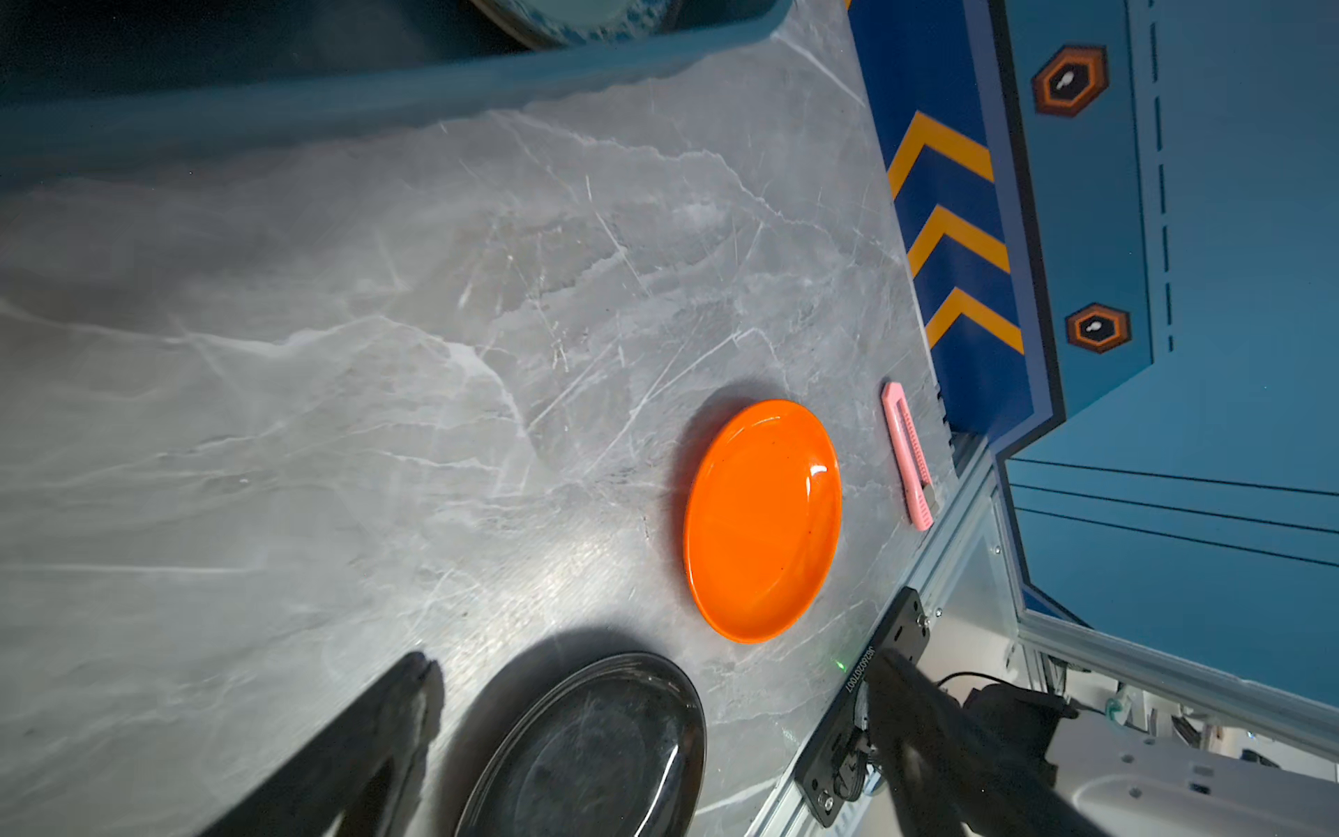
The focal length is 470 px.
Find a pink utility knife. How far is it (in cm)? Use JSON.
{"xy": [909, 451], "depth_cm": 42.8}
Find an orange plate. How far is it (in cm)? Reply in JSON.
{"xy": [764, 501], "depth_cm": 33.2}
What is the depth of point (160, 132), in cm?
10.5
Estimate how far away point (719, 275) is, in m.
0.302
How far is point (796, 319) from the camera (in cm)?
34.7
